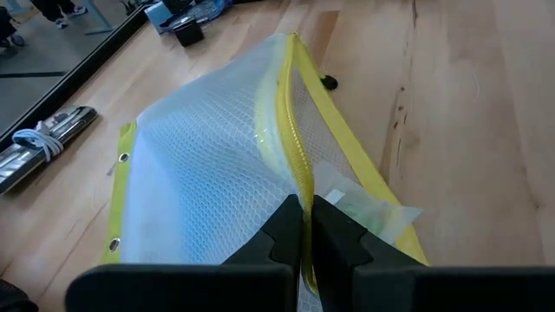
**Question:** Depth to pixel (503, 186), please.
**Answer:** about 0.196 metres

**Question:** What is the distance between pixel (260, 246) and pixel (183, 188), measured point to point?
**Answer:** about 0.156 metres

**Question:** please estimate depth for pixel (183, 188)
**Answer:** about 0.207 metres

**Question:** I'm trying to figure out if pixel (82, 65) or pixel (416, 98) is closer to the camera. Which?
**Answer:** pixel (416, 98)

